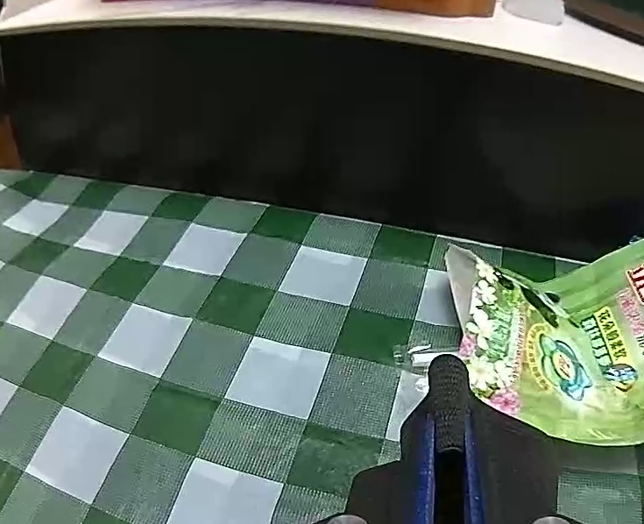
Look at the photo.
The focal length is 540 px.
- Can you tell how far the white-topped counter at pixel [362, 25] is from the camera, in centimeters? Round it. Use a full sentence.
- The camera sees the white-topped counter at pixel [362, 25] at a depth of 22 cm.
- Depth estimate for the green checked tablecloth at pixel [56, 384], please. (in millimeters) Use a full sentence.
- The distance between the lens and the green checked tablecloth at pixel [56, 384] is 194 mm.
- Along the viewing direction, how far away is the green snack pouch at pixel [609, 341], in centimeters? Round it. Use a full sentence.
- The estimated depth of the green snack pouch at pixel [609, 341] from the camera is 19 cm.
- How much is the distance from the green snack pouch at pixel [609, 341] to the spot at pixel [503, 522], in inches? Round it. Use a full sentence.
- The distance of the green snack pouch at pixel [609, 341] from the spot at pixel [503, 522] is about 6 in.
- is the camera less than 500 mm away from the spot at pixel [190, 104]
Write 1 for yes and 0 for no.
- 1
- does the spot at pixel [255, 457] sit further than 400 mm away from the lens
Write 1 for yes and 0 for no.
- 0
